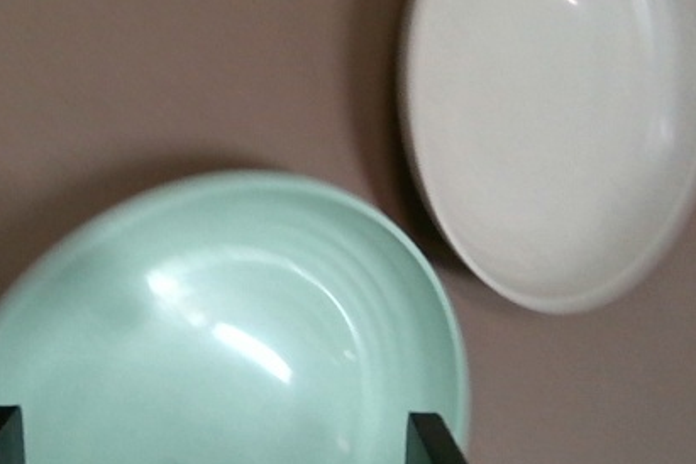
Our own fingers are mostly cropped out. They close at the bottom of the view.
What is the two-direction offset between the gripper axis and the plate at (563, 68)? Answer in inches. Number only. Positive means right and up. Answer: [6.0, 4.3]
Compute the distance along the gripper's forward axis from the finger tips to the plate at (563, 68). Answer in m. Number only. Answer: 0.153
